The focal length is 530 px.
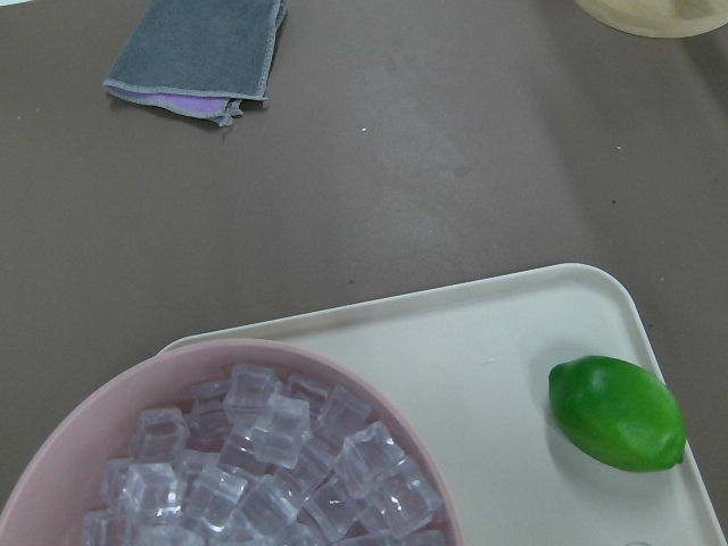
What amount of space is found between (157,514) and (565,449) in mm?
219

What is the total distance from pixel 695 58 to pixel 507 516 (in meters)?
0.354

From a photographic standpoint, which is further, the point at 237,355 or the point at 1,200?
the point at 1,200

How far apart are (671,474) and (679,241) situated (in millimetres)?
146

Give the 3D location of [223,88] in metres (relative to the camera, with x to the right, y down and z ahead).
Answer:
(-0.112, -0.145, 0.416)

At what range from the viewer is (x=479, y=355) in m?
0.325

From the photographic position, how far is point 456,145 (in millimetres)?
385

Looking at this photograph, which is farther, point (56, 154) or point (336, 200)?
point (56, 154)

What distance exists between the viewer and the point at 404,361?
32.9cm

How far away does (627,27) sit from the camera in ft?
1.327

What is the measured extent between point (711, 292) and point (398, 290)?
195 mm

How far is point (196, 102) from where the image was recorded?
0.415m

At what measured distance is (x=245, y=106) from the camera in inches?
16.45

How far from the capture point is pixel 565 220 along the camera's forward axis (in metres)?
0.355

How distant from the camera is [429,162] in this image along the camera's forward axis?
38.2 cm

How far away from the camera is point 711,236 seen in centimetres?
34.0

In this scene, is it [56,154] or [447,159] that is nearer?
[447,159]

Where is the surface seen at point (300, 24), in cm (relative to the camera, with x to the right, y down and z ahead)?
(-5.4, -20.8, 44.4)

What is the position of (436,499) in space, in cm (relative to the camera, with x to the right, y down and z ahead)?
(2.9, 9.3, 21.5)

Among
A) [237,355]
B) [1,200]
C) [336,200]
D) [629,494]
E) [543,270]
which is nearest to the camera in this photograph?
[237,355]

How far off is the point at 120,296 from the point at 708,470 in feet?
1.250

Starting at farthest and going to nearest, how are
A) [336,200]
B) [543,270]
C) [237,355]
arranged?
[336,200] > [543,270] > [237,355]

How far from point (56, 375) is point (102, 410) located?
0.134 metres
